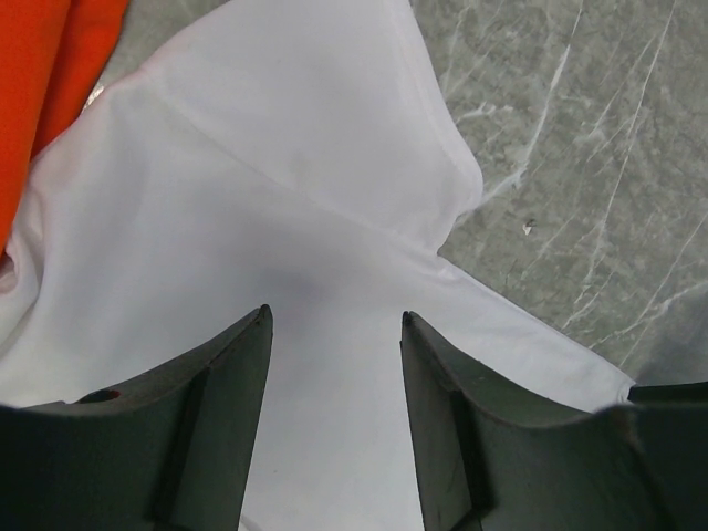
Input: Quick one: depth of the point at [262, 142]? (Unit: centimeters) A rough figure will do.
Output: 22 cm.
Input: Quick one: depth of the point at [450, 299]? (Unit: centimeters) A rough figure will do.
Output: 30 cm.
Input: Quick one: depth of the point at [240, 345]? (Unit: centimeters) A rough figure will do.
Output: 11 cm.
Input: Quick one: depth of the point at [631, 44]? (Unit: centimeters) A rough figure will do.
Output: 33 cm.
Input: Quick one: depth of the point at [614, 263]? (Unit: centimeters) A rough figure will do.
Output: 38 cm.
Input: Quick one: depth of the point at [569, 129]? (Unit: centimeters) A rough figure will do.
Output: 32 cm.
